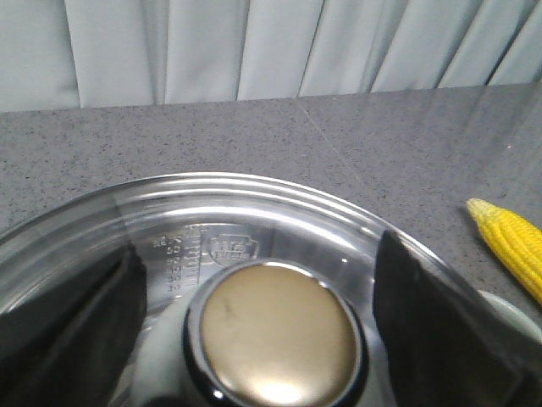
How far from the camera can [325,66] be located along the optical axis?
57.8cm

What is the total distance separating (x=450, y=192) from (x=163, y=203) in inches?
14.89

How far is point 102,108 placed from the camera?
1.588 feet

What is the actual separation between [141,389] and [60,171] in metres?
0.337

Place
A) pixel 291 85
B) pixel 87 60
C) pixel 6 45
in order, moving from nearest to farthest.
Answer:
pixel 6 45
pixel 87 60
pixel 291 85

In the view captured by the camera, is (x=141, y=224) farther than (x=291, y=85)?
No

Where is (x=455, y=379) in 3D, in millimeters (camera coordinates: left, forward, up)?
(-33, 76, -35)

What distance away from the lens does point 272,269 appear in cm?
11.3

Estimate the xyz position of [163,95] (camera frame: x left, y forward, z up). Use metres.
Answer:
(0.132, 0.512, 0.110)

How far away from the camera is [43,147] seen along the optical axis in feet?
1.368

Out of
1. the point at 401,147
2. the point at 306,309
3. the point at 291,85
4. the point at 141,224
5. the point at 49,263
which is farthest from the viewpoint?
the point at 291,85

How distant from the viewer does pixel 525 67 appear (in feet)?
2.471

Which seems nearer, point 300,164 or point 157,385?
point 157,385

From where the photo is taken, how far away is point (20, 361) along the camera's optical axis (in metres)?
0.063

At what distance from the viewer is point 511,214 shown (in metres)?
0.403

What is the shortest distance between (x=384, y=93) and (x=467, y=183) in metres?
0.211

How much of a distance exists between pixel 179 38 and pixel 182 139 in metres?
0.112

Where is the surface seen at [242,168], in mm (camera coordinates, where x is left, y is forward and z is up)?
(32, 449, 18)

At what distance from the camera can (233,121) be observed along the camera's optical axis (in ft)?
1.685

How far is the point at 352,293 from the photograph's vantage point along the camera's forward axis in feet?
0.716

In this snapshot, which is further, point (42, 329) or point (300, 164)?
point (300, 164)

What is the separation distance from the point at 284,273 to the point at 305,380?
2.8 centimetres

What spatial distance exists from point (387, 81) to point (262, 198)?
488 mm
